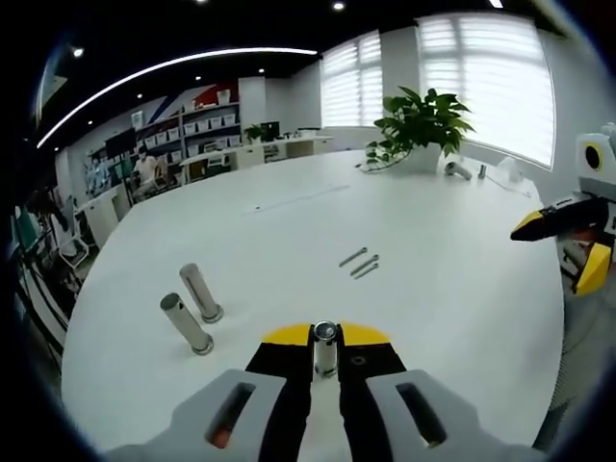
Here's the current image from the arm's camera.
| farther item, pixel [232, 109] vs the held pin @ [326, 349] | pixel [232, 109] |
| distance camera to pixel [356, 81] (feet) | 8.9 |
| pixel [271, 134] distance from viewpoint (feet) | 10.3 |
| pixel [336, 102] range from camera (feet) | 10.7 |
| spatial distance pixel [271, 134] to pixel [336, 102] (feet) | 4.5 |
